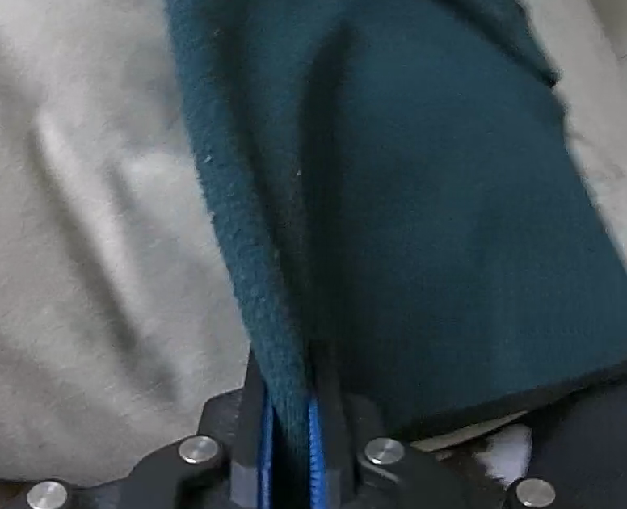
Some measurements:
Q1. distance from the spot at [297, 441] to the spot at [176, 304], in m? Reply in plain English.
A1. Straight-line distance, the spot at [297, 441] to the spot at [176, 304]: 0.090 metres.

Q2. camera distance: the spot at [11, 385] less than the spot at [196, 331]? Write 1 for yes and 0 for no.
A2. 1

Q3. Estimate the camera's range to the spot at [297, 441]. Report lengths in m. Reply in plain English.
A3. The spot at [297, 441] is at a depth of 0.094 metres.

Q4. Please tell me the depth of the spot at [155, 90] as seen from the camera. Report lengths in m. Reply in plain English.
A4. The distance between the lens and the spot at [155, 90] is 0.176 metres.

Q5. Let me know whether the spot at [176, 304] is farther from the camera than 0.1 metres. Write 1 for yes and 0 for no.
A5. 1

